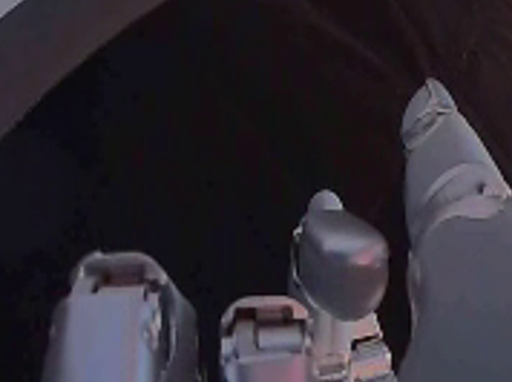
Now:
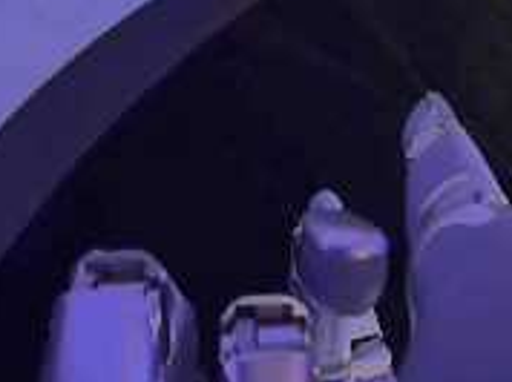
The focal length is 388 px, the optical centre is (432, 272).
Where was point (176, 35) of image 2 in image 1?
out of view
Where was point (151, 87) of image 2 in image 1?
[145, 14]
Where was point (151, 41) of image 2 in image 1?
out of view
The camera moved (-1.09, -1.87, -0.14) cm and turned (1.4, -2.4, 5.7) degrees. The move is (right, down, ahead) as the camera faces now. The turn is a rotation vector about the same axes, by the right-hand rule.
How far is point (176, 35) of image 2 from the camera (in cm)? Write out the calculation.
Match in image 1: out of view, so can't triangulate
Depth ~ 25.5 cm
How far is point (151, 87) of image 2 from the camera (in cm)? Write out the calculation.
Match in image 1: (145, 14)
Lens distortion: too large to triangulate
Depth ~ 26.0 cm
